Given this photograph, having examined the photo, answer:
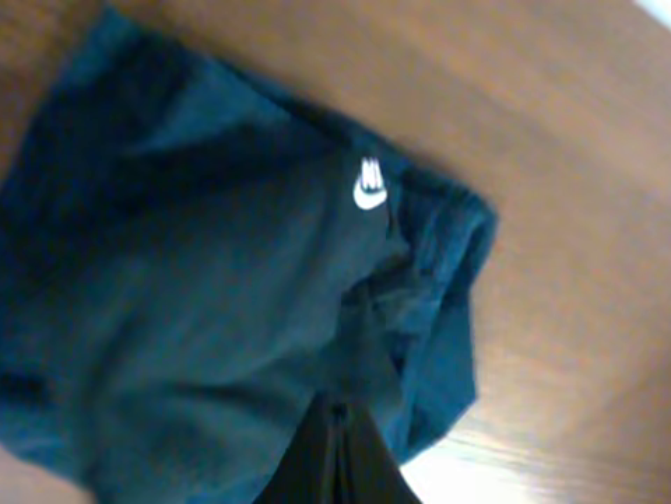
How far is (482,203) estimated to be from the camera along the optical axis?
1.060 ft

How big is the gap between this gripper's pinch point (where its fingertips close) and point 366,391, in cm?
18.9

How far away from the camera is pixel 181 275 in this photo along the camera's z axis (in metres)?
0.237

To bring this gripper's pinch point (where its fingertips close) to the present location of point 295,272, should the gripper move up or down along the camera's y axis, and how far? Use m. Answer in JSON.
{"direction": "up", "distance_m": 0.022}

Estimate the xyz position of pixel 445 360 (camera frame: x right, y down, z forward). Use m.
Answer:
(0.075, 0.074, 0.309)

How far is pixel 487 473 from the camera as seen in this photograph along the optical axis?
359 mm

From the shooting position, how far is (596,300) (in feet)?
1.297

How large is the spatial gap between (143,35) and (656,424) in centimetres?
53.2

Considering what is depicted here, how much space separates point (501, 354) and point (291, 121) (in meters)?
0.243

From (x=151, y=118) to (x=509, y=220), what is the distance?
0.273 m

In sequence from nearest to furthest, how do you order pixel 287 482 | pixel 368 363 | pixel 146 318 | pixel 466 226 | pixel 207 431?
1. pixel 287 482
2. pixel 146 318
3. pixel 207 431
4. pixel 368 363
5. pixel 466 226

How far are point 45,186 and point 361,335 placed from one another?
197 mm

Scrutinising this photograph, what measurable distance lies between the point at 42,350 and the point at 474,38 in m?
0.361

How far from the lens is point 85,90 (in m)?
0.259

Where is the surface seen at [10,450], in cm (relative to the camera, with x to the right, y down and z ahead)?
(-17.9, 10.9, 25.0)

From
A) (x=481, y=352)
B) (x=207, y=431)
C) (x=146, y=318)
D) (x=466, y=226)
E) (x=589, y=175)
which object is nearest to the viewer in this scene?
(x=146, y=318)

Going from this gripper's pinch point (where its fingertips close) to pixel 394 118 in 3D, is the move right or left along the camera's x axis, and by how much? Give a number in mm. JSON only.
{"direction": "right", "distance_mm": 43}

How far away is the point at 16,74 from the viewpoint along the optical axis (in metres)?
0.256

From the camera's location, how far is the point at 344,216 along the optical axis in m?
0.263

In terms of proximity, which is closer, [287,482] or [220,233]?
[287,482]

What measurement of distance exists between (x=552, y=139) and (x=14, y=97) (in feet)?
1.264

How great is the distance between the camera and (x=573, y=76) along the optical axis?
38.8 centimetres

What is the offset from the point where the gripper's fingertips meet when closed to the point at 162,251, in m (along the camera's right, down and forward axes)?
(-0.090, -0.034, 0.141)

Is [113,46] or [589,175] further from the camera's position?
[589,175]

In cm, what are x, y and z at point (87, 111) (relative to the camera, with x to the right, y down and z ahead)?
(-13.9, -7.9, 25.6)

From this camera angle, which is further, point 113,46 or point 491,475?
point 491,475

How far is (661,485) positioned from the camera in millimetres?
422
